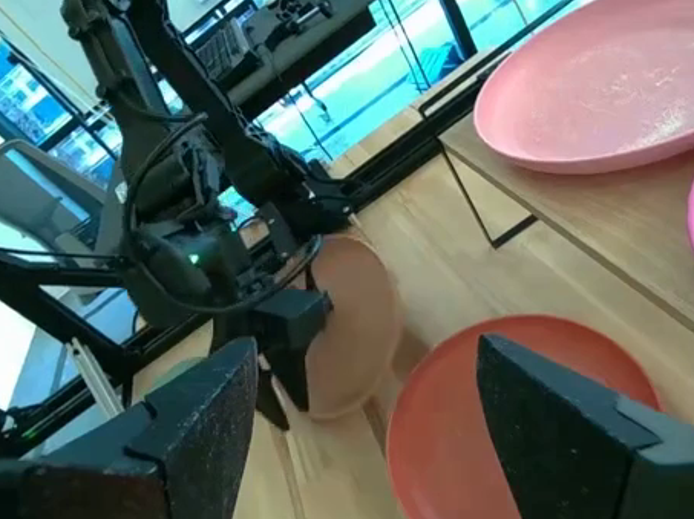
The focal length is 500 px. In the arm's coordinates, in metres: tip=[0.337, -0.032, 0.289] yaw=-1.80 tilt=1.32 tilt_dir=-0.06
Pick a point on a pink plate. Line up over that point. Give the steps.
Pink plate: at (628, 84)
Spot straight below the gripper: below the image
Offset right in the image ≈ 0.157 m
Offset up in the image ≈ 0.278 m
Image right, in the arm's axes = (cos(yaw), sin(yaw)) = (cos(-1.80), sin(-1.80)) = (-0.227, -0.974)
Image up, in the arm's axes = (-sin(yaw), cos(yaw)) = (0.974, -0.227)
Move = offset right · image right + offset up · image up = 0.157 · (-0.227, -0.974) + 0.278 · (0.974, -0.227) = (0.235, -0.216) m
New position = tip + move = (0.337, -0.032) + (0.235, -0.216) = (0.572, -0.248) m
Distance to move = √(0.235² + (-0.216)²) = 0.319 m
Already lined up (within 0.02 m)? 0.319 ≥ 0.02, so no
